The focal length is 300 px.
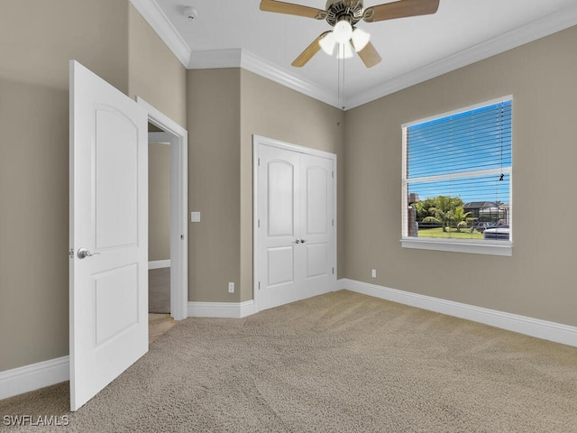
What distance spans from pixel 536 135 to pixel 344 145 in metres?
2.45

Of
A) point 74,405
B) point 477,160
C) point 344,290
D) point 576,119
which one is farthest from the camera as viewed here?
point 344,290

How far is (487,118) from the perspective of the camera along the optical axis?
324 cm

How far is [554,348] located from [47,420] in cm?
380

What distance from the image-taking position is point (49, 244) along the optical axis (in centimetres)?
204

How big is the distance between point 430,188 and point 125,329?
3.62 meters

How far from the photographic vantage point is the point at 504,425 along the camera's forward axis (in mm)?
1656

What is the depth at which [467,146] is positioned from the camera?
135 inches

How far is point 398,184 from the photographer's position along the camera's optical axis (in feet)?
13.3

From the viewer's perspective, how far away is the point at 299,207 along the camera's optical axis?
412 centimetres

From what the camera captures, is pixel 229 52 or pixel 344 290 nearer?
pixel 229 52

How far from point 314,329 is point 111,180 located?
2296 millimetres

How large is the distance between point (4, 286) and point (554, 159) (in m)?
4.43

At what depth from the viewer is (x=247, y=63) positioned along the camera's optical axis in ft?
11.3

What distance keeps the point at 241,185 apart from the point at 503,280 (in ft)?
9.74

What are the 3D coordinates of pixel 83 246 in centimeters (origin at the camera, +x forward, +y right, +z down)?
(183, -126, 19)

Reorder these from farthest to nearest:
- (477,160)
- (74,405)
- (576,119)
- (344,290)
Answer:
(344,290)
(477,160)
(576,119)
(74,405)

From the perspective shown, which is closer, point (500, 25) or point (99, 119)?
point (99, 119)

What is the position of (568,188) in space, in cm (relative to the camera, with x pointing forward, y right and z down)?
(267, 250, -25)

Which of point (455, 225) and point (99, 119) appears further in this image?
point (455, 225)

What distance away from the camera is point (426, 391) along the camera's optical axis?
1.97m

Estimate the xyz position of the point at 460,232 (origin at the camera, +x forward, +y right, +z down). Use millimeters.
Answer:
(3504, 2015, 185)

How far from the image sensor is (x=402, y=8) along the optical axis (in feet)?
5.98
